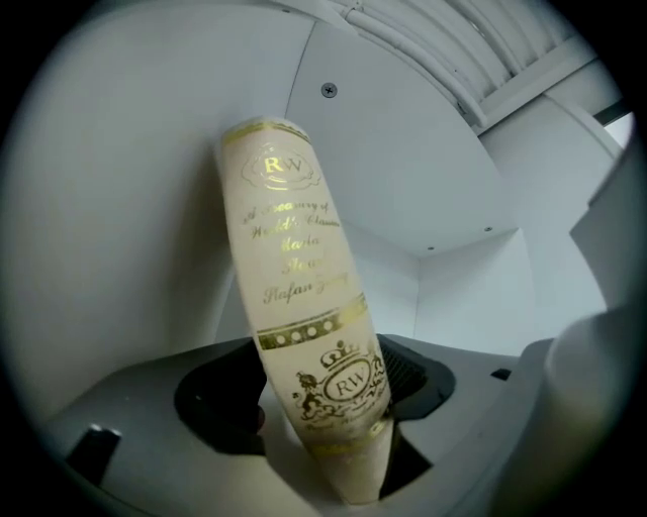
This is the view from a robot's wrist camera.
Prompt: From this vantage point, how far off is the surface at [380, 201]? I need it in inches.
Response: 8.7

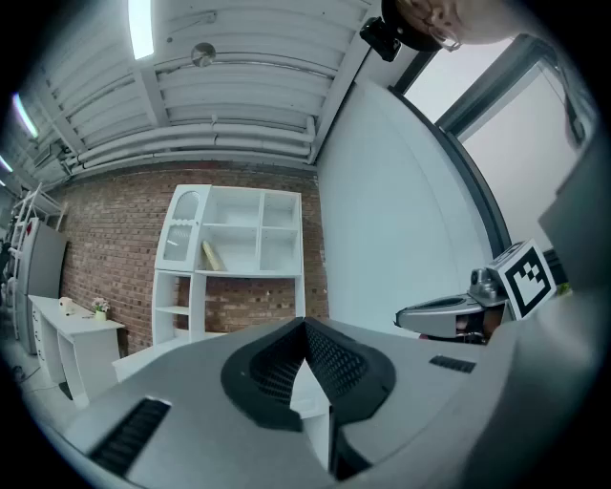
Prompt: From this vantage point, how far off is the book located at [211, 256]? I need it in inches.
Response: 33.4

